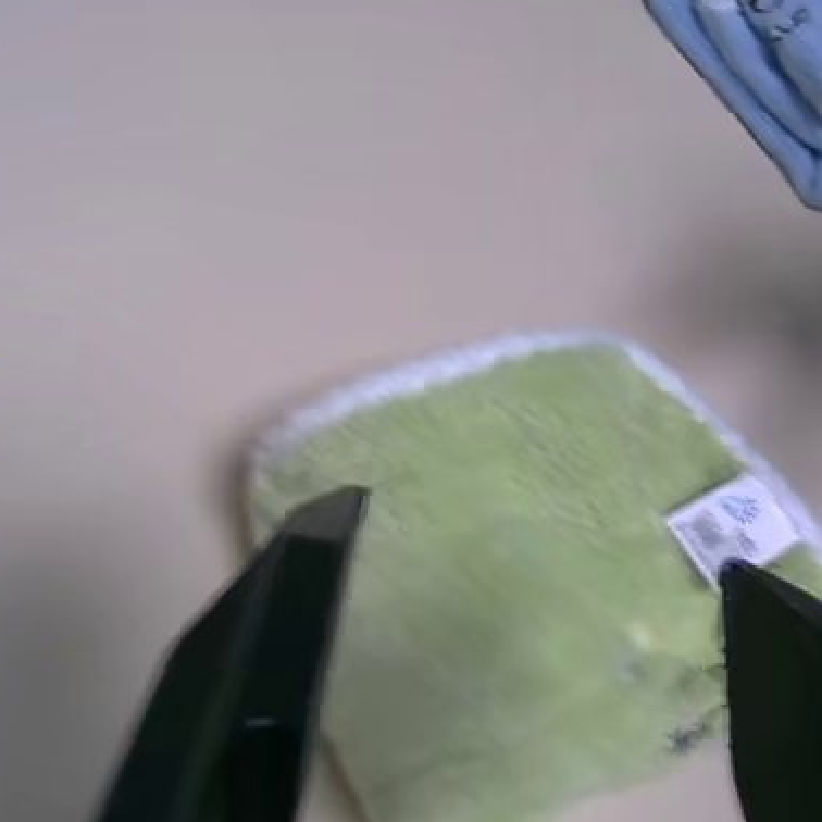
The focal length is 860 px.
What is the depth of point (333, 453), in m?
0.24
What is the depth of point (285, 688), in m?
0.08
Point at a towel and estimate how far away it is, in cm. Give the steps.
Pixel: (538, 583)
Edge pixels: (398, 366), (654, 775)
Apparent span = sqrt((654 - 398)^2 + (775 - 366)^2) = 483 px
Physical span: about 14.0 cm
Distance = focal length * physical span / apparent span = 860 * 14.0 / 483 = 24.9 cm
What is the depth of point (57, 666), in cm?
19.2
